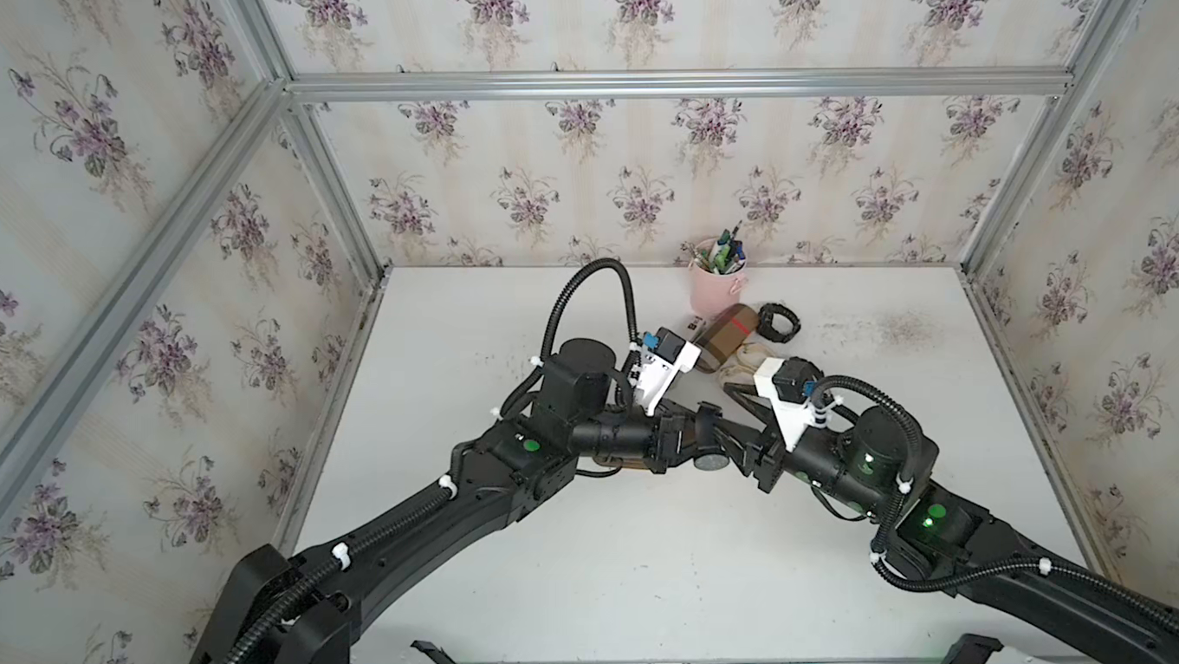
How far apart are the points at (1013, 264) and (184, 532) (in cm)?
134.0
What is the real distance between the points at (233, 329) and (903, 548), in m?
0.876
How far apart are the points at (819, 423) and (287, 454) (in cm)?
82.3
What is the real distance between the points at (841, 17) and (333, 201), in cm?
87.2
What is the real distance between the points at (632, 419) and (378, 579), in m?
0.286
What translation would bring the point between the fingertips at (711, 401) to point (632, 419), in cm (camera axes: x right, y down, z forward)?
-8.5, 1.4, -3.3
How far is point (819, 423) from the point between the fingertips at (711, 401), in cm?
13.1
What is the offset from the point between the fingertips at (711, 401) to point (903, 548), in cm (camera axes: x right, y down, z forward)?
16.0, 11.6, -12.9
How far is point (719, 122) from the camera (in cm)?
104.7
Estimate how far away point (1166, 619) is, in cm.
45.2
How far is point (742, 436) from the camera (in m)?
0.631
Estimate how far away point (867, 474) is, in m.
0.564
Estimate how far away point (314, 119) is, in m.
0.992
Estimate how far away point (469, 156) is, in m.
1.075
